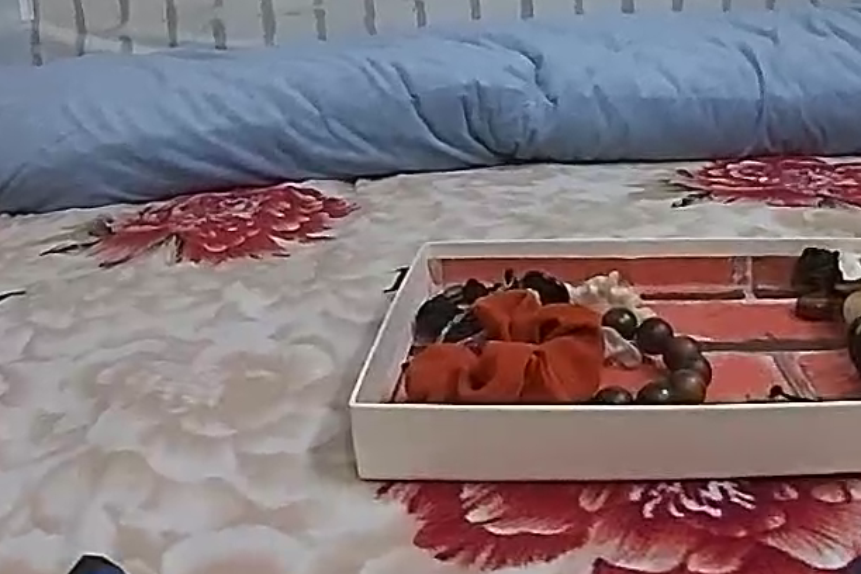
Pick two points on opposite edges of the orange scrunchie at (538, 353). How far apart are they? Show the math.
Actual size ≈ 7.9 cm
Opposite edges: (424, 346), (601, 346)
Size in the image = 601 − 424 = 177 px
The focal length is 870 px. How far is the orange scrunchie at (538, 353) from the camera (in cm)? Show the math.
Distance from the camera = focal length × actual size / size in the image = 870 × 7.9 / 177 = 38.8 cm
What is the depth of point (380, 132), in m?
0.920
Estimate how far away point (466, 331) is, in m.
0.440
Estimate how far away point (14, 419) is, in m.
0.416
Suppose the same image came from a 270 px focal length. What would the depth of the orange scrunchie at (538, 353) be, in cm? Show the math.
Distance from the camera = focal length × actual size / size in the image = 270 × 7.9 / 177 = 12.1 cm
